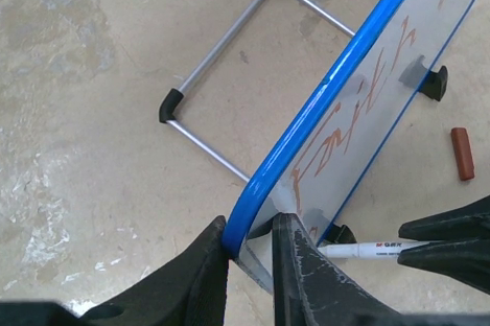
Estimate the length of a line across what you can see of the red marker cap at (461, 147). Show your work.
Actual span ≈ 4.3 cm
Edges: (457, 128), (468, 180)
Apparent span = √((468 - 457)² + (180 - 128)²) = 53 px
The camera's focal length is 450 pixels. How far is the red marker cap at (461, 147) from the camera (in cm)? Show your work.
Depth = focal length · actual span / apparent span = 450 · 4.3 / 53 = 36.5 cm
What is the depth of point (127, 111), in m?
0.333
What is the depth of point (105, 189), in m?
0.317
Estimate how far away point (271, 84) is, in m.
0.356
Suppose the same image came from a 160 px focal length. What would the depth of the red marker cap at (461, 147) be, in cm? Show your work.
Depth = focal length · actual span / apparent span = 160 · 4.3 / 53 = 13.0 cm
